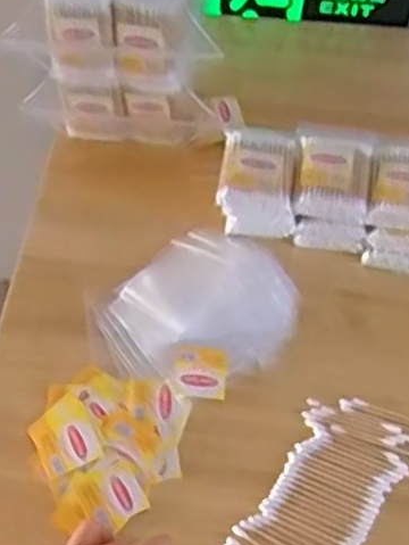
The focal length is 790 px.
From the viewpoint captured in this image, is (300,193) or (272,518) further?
(300,193)

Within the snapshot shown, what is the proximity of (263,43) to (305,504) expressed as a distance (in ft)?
1.671

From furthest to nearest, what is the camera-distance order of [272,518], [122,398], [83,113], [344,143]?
[83,113] → [344,143] → [122,398] → [272,518]

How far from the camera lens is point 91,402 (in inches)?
23.36

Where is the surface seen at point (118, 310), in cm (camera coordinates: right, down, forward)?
(-7.0, 3.1, 64.9)

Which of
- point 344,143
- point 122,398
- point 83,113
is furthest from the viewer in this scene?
point 83,113

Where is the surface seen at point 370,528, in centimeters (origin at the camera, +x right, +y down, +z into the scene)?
(11.7, 17.8, 53.8)

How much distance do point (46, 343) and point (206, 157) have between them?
23.4 centimetres

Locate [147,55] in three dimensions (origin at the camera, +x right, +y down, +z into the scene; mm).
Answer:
(-48, -176, 685)

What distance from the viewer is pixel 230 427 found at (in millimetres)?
589

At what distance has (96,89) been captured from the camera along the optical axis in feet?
2.365

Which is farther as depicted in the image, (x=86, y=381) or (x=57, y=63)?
(x=57, y=63)

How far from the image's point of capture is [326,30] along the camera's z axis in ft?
2.896

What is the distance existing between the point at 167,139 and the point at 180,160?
0.024m

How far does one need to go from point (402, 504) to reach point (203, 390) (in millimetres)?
168

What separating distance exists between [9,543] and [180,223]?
31.0cm

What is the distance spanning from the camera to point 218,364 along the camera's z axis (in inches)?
24.24

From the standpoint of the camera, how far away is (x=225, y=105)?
768 mm

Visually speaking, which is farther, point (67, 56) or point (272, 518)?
point (67, 56)

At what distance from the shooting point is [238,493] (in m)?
0.555

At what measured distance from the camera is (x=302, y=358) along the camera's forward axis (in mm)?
622

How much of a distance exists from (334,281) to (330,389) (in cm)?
10.4

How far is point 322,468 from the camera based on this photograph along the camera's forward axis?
56.7cm
